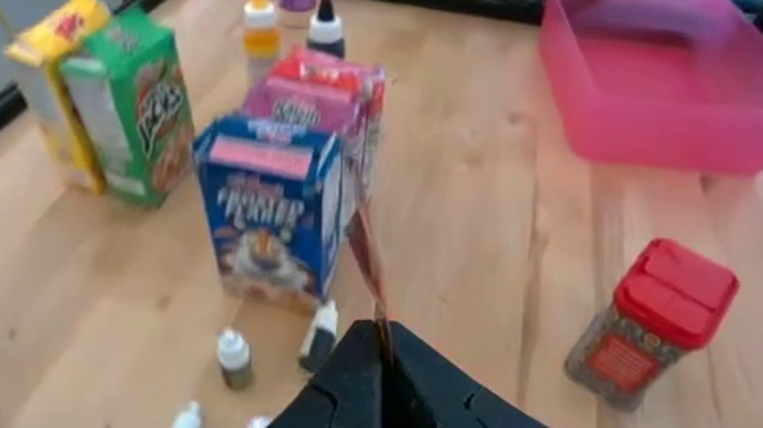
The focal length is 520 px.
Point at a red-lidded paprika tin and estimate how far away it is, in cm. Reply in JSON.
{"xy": [674, 294], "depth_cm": 26.0}
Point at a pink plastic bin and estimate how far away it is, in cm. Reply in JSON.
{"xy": [660, 67], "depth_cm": 56.7}
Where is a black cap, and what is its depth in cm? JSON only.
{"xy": [325, 13], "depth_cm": 42.2}
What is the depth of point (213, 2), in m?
0.66
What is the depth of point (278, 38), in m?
0.46
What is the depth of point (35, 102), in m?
0.36
